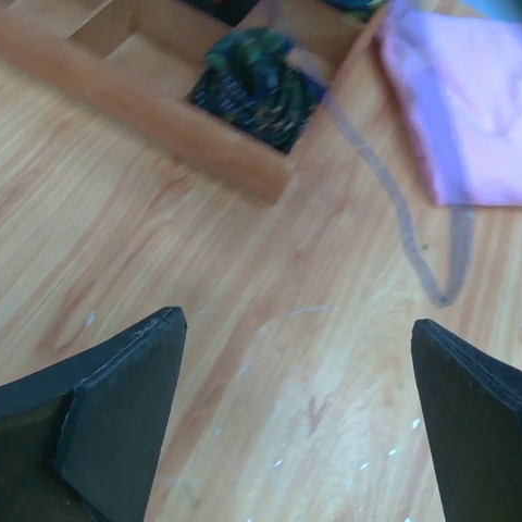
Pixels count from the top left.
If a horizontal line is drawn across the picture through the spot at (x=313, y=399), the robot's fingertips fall above it.
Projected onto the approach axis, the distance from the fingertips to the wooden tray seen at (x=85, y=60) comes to 217 millimetres.
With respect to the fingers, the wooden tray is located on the left.
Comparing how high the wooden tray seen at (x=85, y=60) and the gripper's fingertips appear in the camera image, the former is higher.
